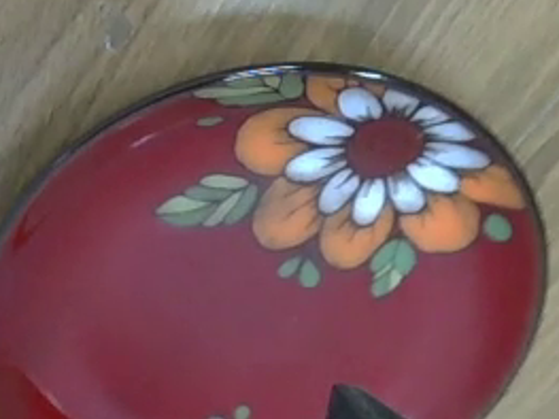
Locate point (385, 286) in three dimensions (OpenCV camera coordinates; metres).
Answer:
(0.030, 0.022, 0.242)

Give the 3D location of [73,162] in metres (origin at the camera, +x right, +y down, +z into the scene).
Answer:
(-0.048, -0.011, 0.190)

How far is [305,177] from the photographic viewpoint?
218 millimetres

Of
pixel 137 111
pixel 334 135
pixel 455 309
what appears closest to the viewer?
pixel 137 111

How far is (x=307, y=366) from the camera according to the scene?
252 mm

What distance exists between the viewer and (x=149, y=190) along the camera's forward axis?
0.674 ft

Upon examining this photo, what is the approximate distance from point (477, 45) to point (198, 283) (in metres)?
0.093

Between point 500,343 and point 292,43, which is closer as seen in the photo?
point 292,43

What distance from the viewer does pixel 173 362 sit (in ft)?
0.787

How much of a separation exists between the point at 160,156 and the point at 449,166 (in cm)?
7.4

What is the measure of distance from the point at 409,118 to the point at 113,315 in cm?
9.3

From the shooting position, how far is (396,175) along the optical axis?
222 mm

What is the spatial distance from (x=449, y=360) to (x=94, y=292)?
108mm

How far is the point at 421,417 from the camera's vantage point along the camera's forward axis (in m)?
0.262

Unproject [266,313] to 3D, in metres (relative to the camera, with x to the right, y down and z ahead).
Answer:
(-0.004, 0.030, 0.238)

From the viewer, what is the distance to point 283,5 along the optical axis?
202mm

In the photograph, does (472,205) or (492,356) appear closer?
(472,205)

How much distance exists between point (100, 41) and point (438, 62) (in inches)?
3.32

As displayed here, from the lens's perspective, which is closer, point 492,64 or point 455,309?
point 492,64

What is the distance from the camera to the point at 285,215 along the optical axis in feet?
0.731

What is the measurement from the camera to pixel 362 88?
0.655 ft

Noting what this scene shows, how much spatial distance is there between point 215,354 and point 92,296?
0.044m

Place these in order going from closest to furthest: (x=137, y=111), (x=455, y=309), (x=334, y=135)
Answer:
(x=137, y=111) < (x=334, y=135) < (x=455, y=309)
